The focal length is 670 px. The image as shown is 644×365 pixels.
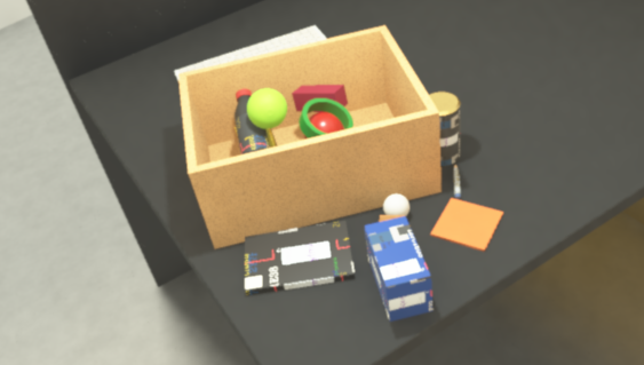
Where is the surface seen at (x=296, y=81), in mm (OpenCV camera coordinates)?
(-49, -195, 1296)

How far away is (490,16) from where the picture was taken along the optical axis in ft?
5.182

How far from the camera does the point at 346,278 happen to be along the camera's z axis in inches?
41.06

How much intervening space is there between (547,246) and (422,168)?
23.1 centimetres

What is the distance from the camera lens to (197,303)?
81.28 inches

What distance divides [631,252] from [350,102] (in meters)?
1.128

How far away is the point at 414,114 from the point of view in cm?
105.4

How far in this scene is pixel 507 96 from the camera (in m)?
1.339

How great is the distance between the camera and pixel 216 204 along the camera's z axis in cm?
107.2

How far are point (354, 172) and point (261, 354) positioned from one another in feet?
1.060

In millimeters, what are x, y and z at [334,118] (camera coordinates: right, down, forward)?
(22, -114, 1194)

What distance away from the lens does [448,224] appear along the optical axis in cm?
109.6

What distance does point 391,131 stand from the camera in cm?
105.4

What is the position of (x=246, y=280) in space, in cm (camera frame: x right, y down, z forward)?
(-11.9, 15.4, 105.5)

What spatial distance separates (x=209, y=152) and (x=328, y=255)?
0.389 meters

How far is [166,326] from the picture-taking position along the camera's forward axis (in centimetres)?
201.5
